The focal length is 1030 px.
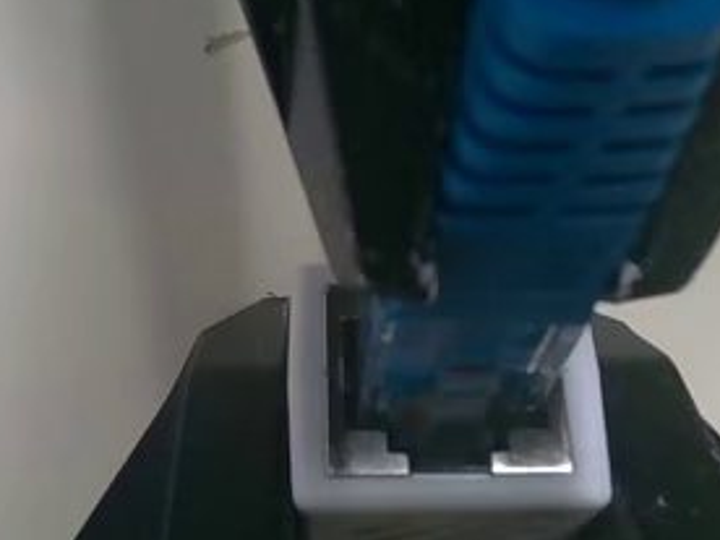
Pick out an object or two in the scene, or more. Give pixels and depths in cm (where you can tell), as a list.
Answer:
- blue cable [580,129]
- white coupler [447,481]: 6.8 cm

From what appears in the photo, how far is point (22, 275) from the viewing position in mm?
113

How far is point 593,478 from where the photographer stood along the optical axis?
68mm

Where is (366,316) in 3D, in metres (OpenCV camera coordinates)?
(0.000, 0.003, 0.066)

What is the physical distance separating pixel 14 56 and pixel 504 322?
9.3 centimetres

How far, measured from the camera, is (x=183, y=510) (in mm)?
66

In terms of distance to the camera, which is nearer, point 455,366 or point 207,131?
point 455,366

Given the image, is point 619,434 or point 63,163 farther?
point 63,163

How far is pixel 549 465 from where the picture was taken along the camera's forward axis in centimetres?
6.9

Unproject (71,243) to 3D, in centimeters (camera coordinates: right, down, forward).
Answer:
(-3.2, -0.3, 11.5)

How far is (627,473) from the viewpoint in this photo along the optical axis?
6.9cm

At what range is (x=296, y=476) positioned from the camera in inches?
2.71

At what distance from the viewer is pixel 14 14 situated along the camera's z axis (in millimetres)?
133

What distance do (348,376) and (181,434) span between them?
1.2cm

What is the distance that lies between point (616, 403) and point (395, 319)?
0.077ft

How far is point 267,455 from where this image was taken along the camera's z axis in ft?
0.229

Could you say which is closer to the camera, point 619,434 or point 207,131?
point 619,434
